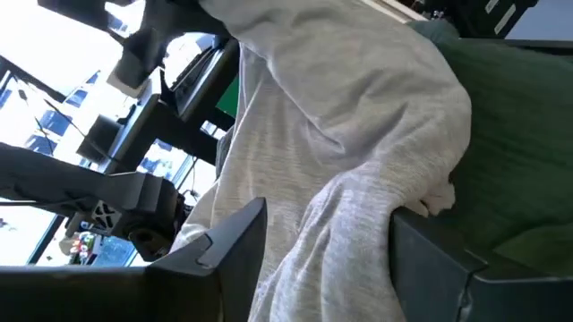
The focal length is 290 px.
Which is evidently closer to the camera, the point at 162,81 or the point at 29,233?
the point at 162,81

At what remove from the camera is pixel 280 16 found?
0.188 m

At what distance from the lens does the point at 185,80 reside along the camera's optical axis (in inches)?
29.94

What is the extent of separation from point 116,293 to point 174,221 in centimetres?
35.8

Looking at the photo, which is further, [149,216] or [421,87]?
[149,216]

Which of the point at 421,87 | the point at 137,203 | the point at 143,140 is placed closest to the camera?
the point at 421,87

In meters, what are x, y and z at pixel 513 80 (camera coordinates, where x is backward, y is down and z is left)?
(-0.171, -0.050, -0.134)

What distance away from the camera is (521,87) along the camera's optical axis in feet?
0.547

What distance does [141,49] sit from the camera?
0.717 ft

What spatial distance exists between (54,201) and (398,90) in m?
0.366

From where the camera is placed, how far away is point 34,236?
2.625 m

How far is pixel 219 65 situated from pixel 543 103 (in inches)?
24.60

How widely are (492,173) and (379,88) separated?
0.084m

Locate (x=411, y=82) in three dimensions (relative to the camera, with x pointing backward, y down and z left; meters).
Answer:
(-0.151, -0.043, -0.064)

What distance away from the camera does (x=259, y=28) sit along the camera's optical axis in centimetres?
19.5

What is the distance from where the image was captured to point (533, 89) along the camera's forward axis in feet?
0.533

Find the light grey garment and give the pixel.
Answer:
(359,116)

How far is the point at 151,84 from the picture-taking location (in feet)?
2.434
